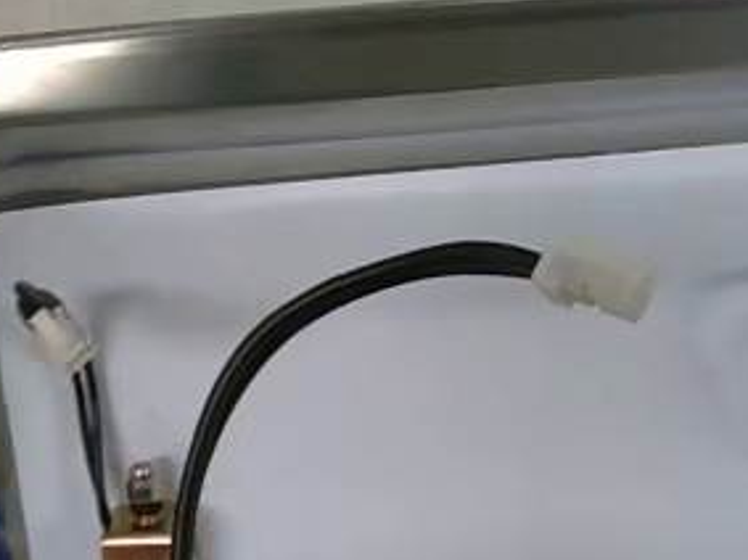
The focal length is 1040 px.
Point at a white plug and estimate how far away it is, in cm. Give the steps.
Pixel: (622, 289)
Edge pixels: (535, 270), (649, 295)
Size in pixels = sqrt((649 - 535)^2 + (295 - 270)^2) = 117 px
True size: about 2.1 cm
Distance from the camera = focal length * true size / size in pixels = 1040 * 2.1 / 117 = 18.7 cm
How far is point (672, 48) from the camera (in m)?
0.15
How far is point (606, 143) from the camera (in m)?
0.18
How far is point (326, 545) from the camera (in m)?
0.19
